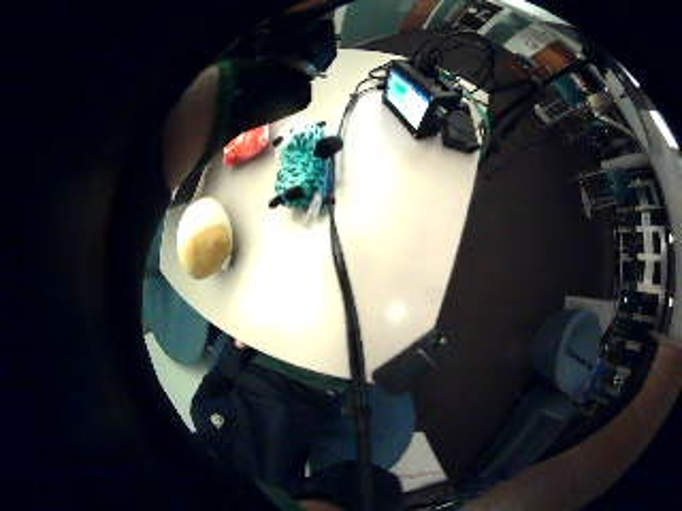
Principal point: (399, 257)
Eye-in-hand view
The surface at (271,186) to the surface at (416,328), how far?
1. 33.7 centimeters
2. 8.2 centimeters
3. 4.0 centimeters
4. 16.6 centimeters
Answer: 1
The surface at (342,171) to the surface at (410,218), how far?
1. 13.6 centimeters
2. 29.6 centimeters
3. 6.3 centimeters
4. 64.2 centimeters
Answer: 1
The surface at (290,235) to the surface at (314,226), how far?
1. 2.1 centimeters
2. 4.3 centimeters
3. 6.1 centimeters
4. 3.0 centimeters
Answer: 2
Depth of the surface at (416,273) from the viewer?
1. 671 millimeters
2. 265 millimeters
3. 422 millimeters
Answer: 2
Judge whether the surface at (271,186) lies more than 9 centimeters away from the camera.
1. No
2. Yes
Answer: 2
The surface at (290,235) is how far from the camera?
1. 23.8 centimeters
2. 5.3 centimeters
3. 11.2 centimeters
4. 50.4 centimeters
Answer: 1
